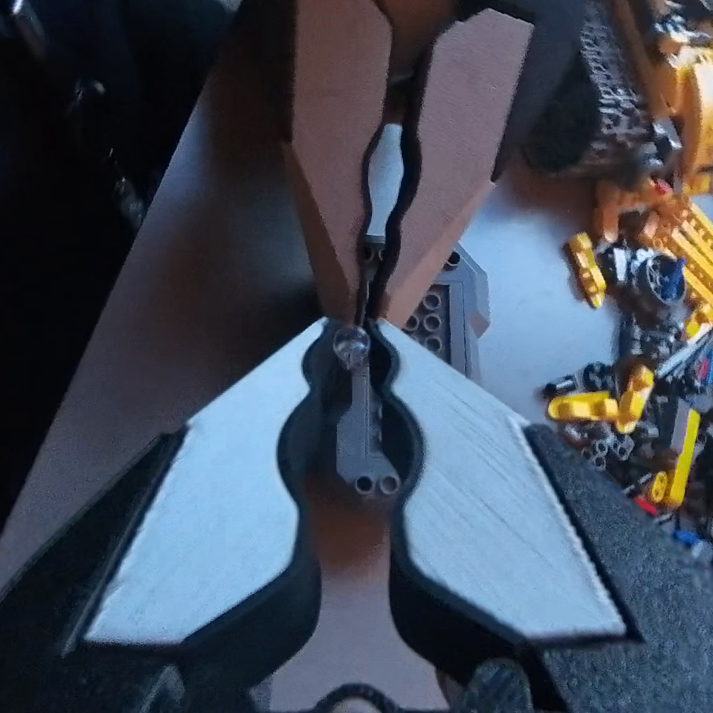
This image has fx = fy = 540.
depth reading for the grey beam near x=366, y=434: 17.7 centimetres
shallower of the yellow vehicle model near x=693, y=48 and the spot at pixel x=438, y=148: the spot at pixel x=438, y=148
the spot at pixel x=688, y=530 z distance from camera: 27.3 centimetres
